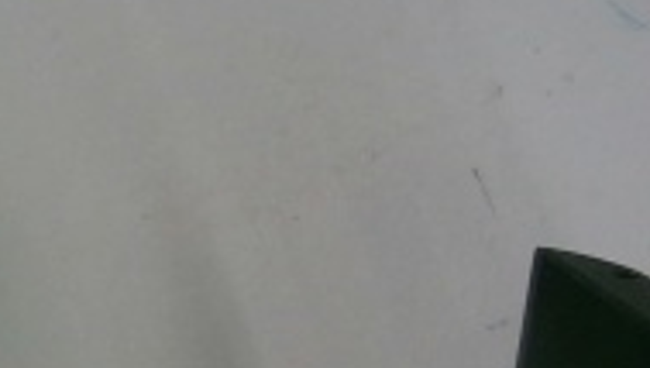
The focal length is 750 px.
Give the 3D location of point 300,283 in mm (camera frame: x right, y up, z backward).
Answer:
(-7, -29, -215)

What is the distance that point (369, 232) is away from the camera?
0.223m

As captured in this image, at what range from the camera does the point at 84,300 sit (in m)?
0.203

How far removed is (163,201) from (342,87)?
0.065m

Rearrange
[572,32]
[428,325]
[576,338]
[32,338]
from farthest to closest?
1. [572,32]
2. [428,325]
3. [32,338]
4. [576,338]

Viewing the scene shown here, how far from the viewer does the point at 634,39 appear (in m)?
0.255

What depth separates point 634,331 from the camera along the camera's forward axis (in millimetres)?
89

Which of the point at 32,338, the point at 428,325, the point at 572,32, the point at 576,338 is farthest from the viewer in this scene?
the point at 572,32

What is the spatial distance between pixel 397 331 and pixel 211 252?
0.186 feet

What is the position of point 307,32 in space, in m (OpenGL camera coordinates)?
(-0.006, 0.046, -0.239)

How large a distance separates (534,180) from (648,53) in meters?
0.056

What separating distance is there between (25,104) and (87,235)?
4.6 centimetres

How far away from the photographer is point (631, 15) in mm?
258

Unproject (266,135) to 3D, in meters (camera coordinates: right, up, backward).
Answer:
(-0.018, 0.014, -0.227)

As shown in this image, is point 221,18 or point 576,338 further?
point 221,18

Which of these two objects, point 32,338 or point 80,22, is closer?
point 32,338

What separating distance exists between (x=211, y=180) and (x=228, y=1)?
0.193ft

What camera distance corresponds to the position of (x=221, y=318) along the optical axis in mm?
208

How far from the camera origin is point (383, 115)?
235 mm

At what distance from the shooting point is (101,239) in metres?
0.209

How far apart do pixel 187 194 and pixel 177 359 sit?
0.048 metres

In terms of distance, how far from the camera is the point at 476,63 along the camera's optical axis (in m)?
0.245

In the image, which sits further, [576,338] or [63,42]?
[63,42]
